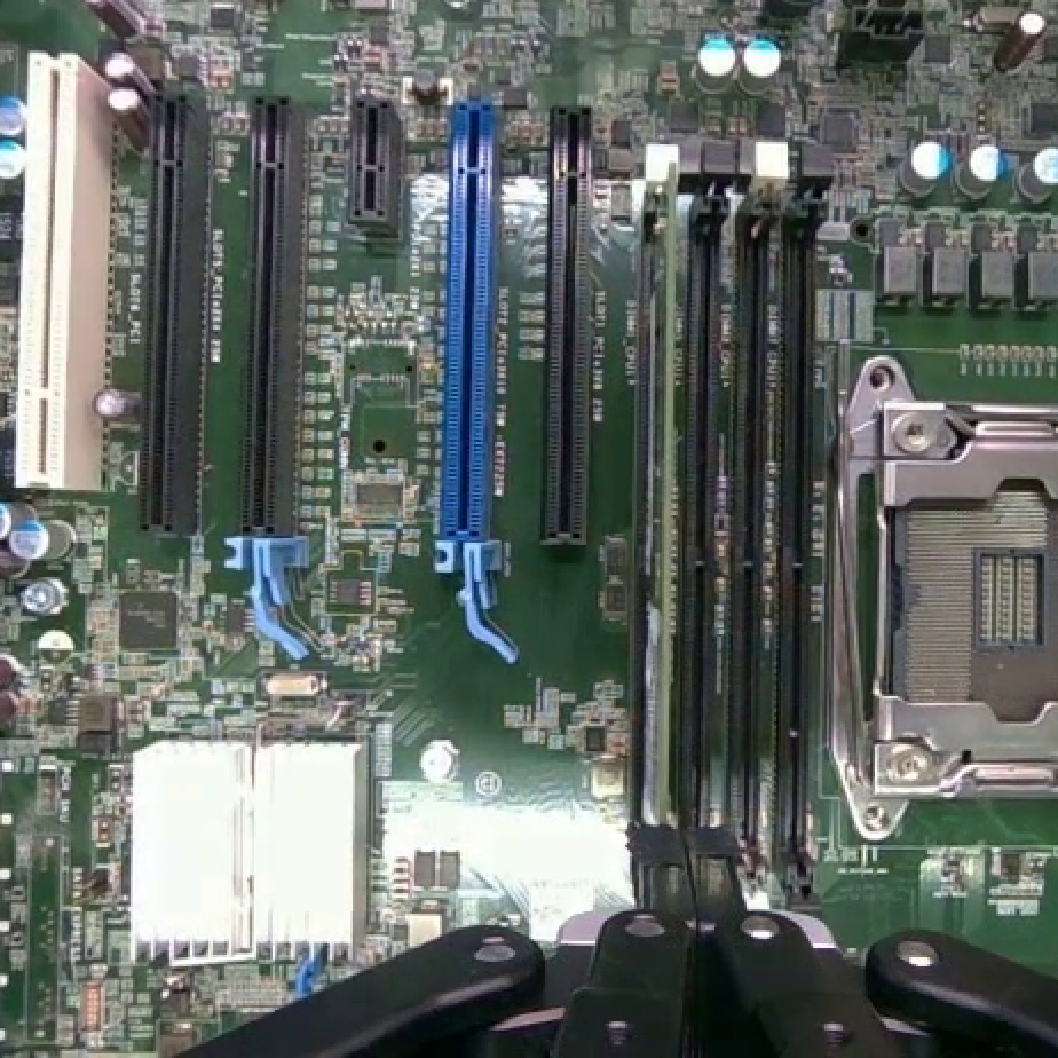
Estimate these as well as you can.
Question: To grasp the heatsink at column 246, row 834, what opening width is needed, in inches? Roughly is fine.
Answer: 2 in.

